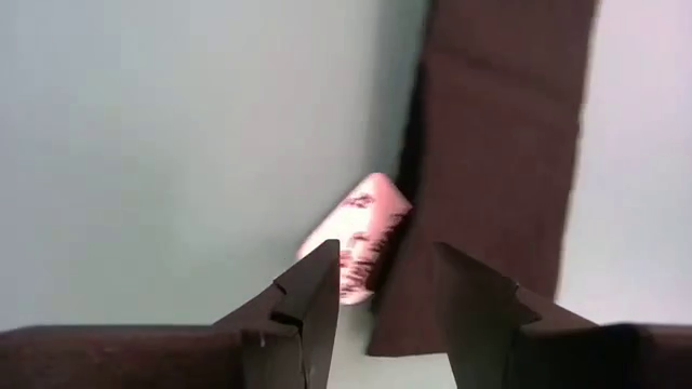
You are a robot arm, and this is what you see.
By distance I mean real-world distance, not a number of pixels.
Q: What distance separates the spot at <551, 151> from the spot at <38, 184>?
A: That's roughly 8.9 inches.
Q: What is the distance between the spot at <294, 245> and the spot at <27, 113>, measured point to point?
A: I get 3.7 inches.
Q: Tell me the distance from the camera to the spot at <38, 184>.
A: I'd estimate 4.2 inches.
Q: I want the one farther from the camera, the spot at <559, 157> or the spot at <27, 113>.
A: The spot at <559, 157> is farther.
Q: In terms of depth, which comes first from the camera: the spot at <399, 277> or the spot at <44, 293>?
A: The closer one is the spot at <44, 293>.
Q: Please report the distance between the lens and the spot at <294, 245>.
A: About 5.4 inches.
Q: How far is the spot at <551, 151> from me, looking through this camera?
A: Roughly 7.6 inches.
